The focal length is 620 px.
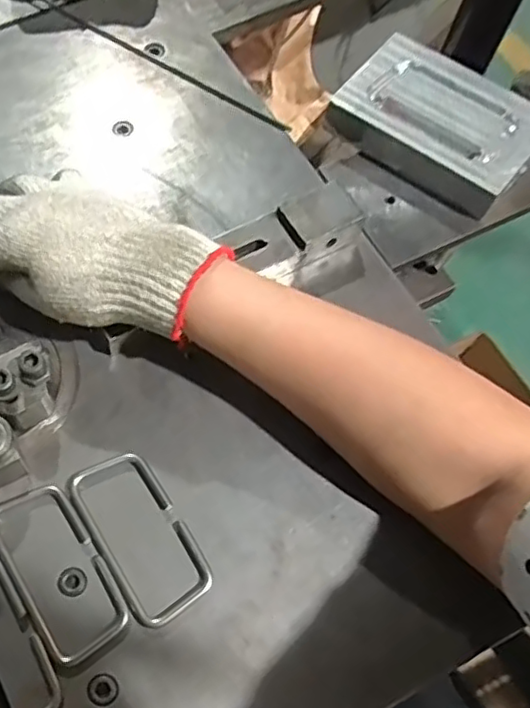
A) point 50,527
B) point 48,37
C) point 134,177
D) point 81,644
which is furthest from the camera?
point 48,37

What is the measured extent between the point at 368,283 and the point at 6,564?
313 mm

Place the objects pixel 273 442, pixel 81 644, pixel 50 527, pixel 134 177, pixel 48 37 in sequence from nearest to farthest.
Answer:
pixel 81 644 < pixel 50 527 < pixel 273 442 < pixel 134 177 < pixel 48 37

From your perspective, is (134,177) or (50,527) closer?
(50,527)

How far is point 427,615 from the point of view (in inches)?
14.21

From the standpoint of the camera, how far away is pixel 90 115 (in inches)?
20.40

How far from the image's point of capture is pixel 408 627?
356mm

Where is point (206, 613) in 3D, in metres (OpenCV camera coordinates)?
(-0.033, 0.151, 0.340)

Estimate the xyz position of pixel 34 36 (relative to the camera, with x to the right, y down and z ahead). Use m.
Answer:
(-0.197, -0.261, 0.550)

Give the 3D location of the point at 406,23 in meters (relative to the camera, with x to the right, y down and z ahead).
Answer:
(0.152, -0.366, 0.824)

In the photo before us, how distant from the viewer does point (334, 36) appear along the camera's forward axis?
0.810 metres

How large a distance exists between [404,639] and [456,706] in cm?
31.8

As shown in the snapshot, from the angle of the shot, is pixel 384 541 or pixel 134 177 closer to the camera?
pixel 384 541

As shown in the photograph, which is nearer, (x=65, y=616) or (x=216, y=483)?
(x=65, y=616)

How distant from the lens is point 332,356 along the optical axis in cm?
35.6

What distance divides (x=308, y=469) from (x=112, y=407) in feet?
0.435

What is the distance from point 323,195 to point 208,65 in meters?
0.178

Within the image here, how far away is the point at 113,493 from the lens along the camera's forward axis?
0.366 meters

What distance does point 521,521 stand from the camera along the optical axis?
1.047ft

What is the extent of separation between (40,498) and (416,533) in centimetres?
23.0

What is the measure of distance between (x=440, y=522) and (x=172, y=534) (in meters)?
0.155

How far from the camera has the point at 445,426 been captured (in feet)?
1.131

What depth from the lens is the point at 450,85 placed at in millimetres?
540
